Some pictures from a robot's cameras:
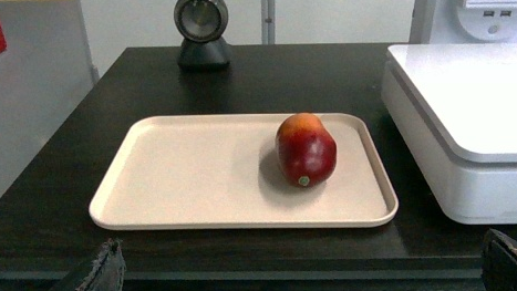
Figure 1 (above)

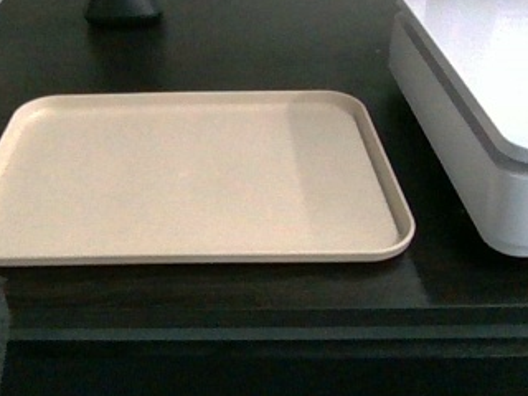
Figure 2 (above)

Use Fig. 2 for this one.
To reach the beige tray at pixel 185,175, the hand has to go left.
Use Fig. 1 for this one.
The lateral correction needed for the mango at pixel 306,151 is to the right.
